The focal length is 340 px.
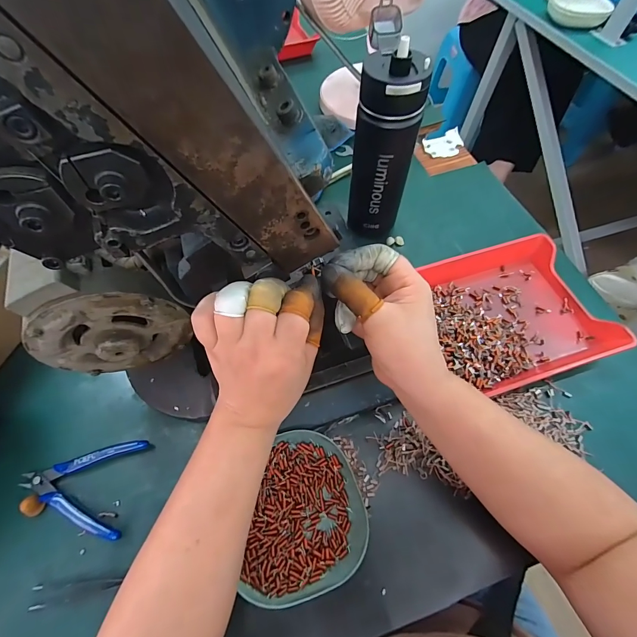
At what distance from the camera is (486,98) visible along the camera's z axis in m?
1.205

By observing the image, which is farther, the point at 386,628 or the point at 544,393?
the point at 544,393

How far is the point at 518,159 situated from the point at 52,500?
1.539m

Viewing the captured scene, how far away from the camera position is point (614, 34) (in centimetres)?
79.5

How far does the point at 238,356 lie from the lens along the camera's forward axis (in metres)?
0.222

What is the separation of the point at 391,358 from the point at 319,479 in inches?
6.64

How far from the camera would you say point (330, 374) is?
365 millimetres

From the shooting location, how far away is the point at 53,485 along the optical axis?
1.101 ft

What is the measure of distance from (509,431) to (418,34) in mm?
1884

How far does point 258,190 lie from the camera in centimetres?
17.2

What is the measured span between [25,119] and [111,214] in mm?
51

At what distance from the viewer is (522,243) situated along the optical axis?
1.522ft

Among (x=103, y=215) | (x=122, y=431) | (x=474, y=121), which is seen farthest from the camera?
(x=474, y=121)

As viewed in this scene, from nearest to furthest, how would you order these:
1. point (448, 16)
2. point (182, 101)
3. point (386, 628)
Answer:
point (182, 101)
point (386, 628)
point (448, 16)

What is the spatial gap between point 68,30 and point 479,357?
400mm

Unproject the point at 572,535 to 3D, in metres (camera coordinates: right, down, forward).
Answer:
(0.189, 0.162, 0.255)

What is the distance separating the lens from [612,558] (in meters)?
0.242

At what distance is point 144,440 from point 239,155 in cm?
32.6

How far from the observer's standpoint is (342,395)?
362 mm

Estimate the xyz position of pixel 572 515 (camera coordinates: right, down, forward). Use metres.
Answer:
(0.188, 0.146, 0.253)

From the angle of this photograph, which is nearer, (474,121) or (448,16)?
(474,121)

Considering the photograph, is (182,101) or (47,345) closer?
(182,101)

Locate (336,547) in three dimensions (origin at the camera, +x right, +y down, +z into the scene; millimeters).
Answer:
(16, 212, 311)
